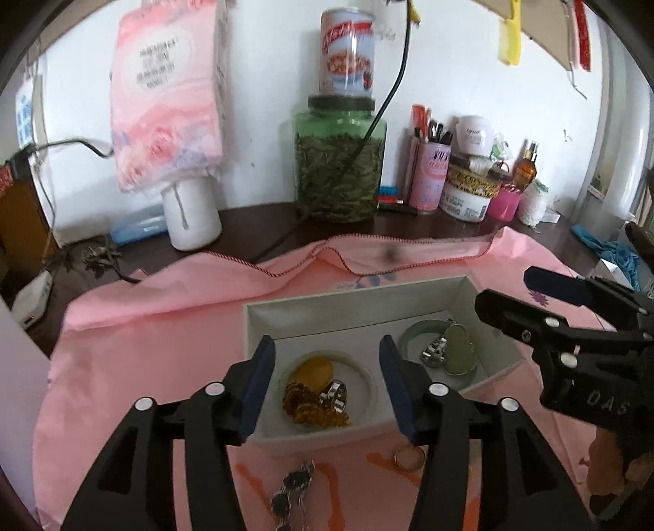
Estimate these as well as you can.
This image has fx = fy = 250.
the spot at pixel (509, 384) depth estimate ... 6.4 in
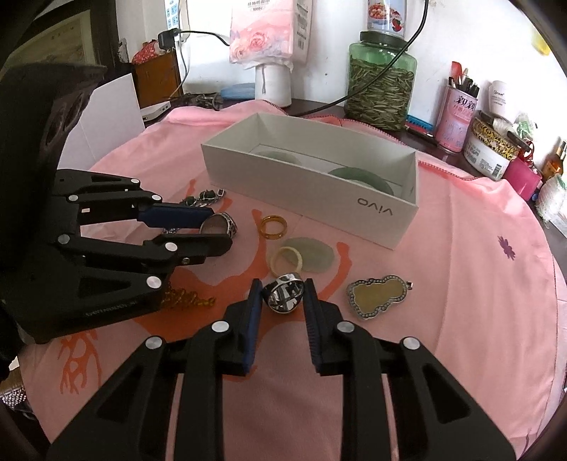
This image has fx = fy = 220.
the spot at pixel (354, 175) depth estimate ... 8.2 in
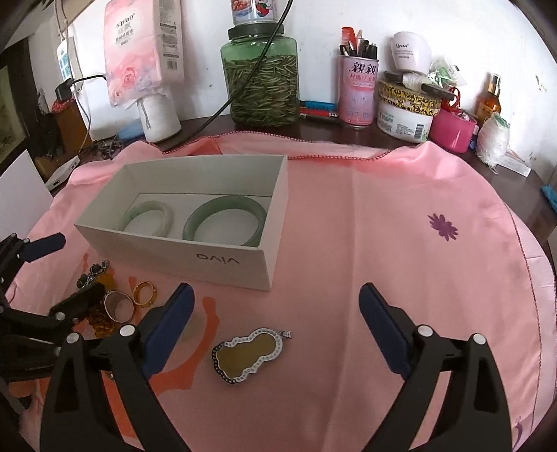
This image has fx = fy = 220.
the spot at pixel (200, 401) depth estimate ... 3.6 in
